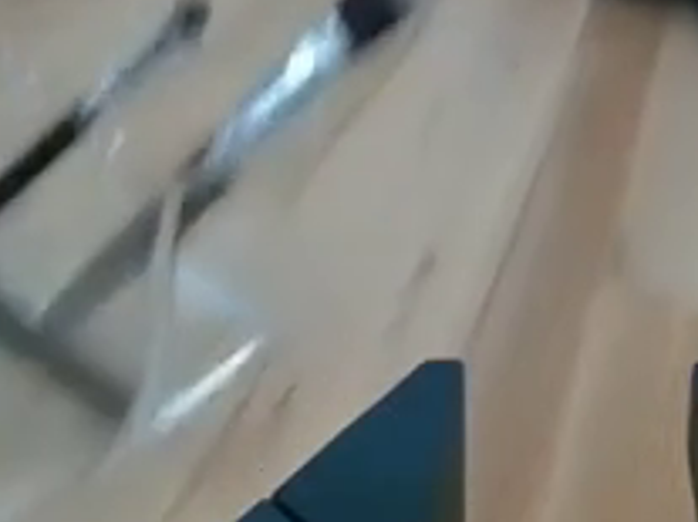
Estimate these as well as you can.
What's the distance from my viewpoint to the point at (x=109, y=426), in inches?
11.7 inches
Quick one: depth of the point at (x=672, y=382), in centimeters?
34.3 centimeters
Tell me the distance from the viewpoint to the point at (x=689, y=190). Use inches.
17.3 inches
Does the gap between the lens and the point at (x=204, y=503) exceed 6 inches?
Yes
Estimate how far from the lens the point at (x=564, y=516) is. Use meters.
0.293 meters
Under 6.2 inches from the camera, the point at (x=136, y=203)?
No
